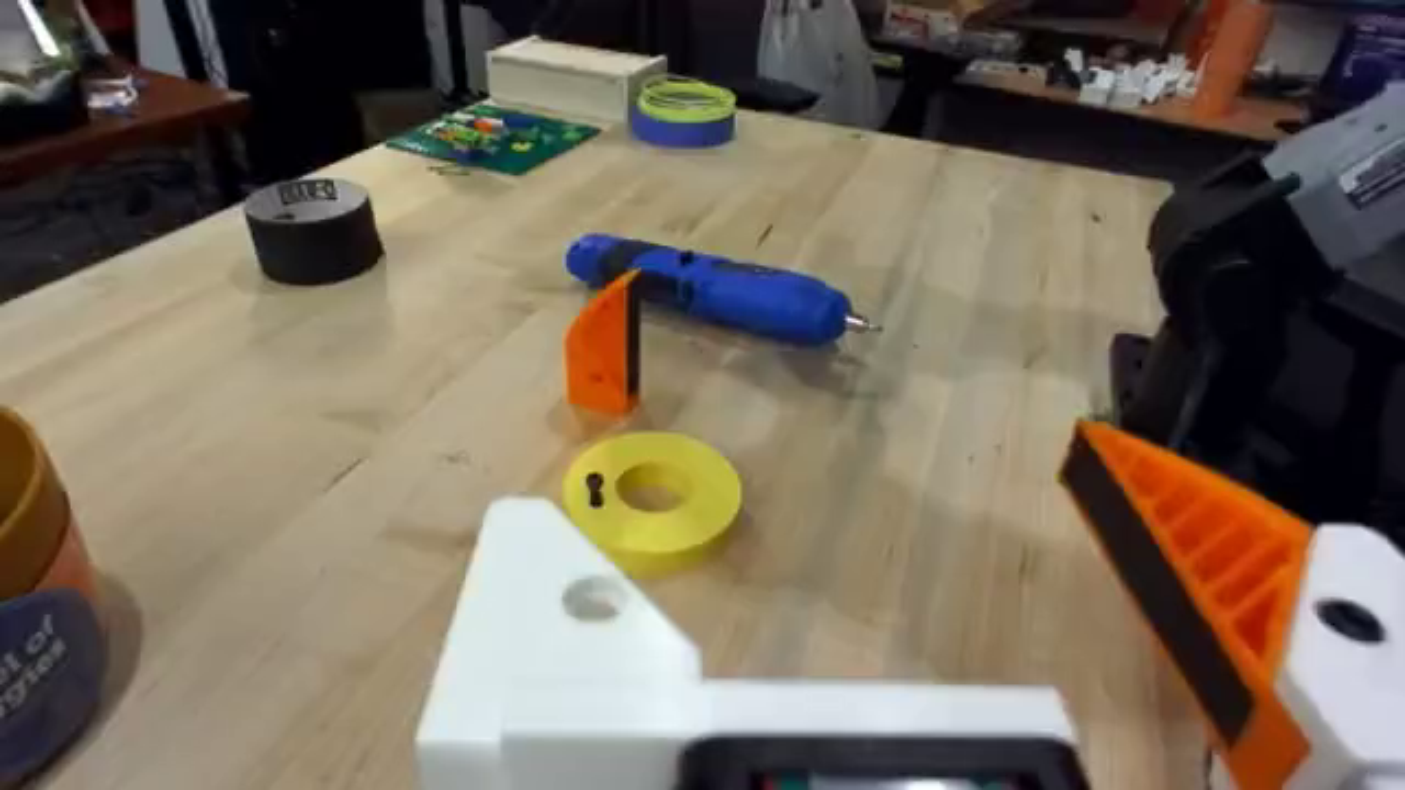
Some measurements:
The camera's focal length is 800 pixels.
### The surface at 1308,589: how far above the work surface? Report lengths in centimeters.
Roughly 19.8 cm.

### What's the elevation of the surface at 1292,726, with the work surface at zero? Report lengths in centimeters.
Roughly 19.3 cm.

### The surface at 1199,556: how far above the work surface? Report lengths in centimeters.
Roughly 19.0 cm.

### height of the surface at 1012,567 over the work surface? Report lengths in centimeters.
Roughly 0.0 cm.

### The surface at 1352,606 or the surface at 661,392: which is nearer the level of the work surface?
The surface at 661,392.

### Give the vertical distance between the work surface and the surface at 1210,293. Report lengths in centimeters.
Roughly 12.1 cm.

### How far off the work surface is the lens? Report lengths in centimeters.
Roughly 28.5 cm.

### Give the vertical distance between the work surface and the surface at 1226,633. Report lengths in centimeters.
Roughly 19.1 cm.

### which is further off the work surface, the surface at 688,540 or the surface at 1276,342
The surface at 1276,342.

